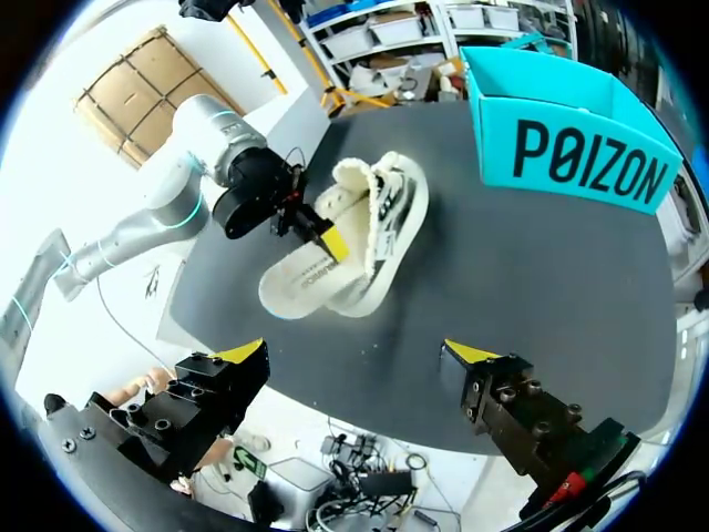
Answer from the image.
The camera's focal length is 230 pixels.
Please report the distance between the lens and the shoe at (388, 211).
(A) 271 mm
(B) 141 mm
(A) 271 mm
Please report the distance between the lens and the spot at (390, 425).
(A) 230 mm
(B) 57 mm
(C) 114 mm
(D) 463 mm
(A) 230 mm
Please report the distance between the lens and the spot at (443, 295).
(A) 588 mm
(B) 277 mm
(B) 277 mm
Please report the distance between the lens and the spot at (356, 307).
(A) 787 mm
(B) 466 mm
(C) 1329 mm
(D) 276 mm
(D) 276 mm
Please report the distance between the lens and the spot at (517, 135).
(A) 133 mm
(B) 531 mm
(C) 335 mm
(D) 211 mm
(D) 211 mm
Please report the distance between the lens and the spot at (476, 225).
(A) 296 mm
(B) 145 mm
(A) 296 mm
